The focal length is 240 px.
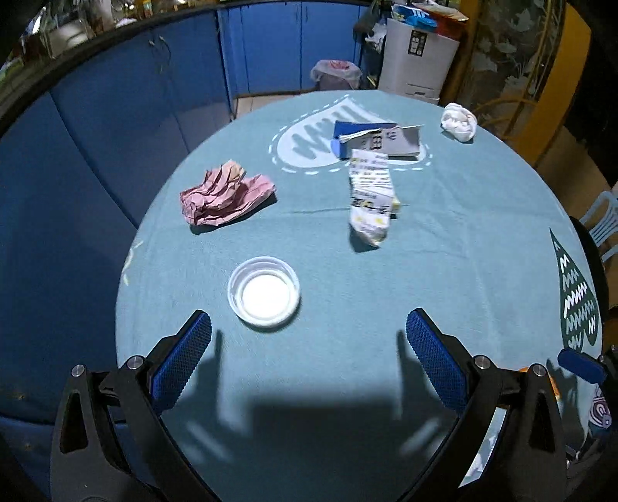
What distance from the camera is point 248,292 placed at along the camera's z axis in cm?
12.9

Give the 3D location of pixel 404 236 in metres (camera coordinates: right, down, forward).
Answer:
(0.069, -0.008, 0.161)

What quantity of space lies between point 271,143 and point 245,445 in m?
0.24

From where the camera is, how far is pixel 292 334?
126 mm

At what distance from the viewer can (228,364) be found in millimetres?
115

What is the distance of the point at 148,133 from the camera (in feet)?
1.31

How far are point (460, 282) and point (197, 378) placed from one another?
0.18m

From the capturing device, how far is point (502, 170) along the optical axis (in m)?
0.22

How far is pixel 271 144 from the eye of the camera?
0.21 m

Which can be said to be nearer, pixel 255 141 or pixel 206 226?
pixel 206 226

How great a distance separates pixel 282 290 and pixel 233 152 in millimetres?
146

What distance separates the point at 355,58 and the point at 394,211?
170.1cm

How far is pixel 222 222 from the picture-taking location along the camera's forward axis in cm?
15.6

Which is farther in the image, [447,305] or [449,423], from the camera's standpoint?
[447,305]

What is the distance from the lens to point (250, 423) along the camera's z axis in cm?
9.9

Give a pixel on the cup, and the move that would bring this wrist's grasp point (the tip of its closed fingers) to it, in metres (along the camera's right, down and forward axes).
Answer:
(264, 292), offset (-0.025, -0.010, -0.001)

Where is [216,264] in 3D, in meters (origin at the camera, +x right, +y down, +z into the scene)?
(-0.059, 0.010, 0.145)

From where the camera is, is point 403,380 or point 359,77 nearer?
point 403,380
